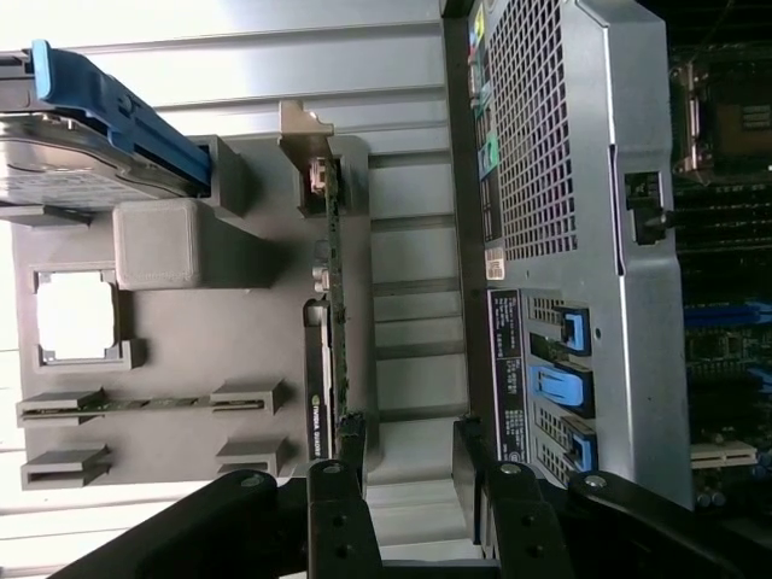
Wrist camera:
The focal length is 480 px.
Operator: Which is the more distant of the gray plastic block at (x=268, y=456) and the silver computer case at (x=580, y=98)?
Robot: The gray plastic block.
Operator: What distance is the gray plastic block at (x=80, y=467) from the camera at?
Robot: 26.9 cm.
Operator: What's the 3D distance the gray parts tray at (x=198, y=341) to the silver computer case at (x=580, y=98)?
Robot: 24.5 cm.
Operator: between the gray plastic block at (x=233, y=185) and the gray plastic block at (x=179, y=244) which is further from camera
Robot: The gray plastic block at (x=233, y=185).
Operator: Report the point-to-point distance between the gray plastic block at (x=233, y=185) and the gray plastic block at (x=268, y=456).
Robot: 15.6 cm.
